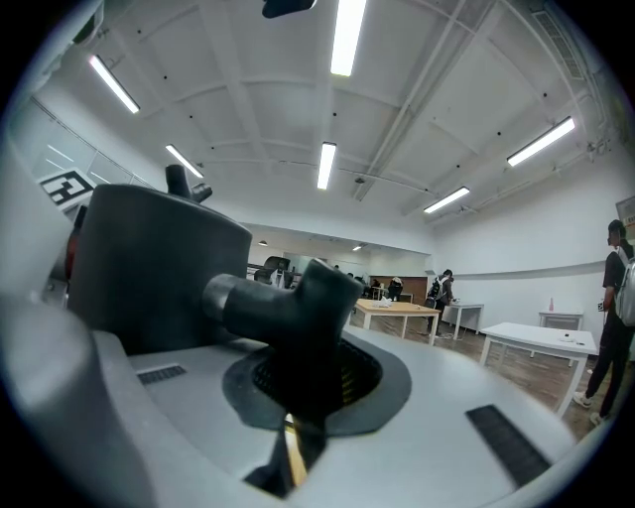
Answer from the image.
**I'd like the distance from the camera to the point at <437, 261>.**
167.0 in

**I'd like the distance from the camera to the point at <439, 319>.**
111.9 in

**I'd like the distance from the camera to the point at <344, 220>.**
174.1 in

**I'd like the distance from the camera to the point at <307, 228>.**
169.3 in

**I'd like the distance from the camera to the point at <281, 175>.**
165.2 in

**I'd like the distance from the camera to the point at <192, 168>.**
108.3 in

